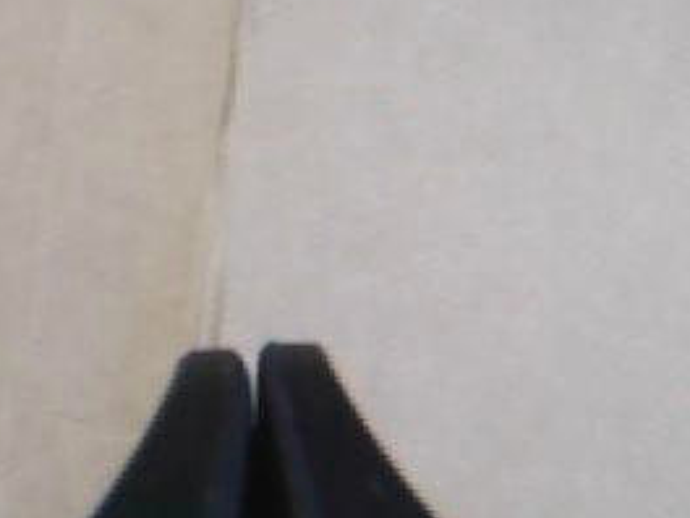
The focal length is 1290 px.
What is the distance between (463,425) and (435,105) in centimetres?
8.5

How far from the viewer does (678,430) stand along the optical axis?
374mm

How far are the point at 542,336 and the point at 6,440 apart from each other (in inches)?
5.79

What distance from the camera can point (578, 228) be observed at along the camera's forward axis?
0.368m

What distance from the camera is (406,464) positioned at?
13.32 inches

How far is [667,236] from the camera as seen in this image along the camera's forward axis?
15.01 inches

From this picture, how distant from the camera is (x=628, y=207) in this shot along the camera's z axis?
0.377 m

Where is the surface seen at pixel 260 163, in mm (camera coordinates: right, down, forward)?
(-22, -24, 330)

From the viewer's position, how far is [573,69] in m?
0.375

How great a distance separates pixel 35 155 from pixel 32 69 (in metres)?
0.021

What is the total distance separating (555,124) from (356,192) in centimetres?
6.7

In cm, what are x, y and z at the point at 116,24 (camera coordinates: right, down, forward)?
(-5.7, -5.8, 31.6)

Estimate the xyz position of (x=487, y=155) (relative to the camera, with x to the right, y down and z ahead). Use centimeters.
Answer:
(3.9, -2.9, 35.9)

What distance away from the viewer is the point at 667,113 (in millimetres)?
387

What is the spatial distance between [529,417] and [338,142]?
0.291ft

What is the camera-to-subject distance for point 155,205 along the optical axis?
1.037ft

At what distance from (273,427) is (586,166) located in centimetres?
28.4

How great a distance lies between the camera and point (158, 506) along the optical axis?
90 mm
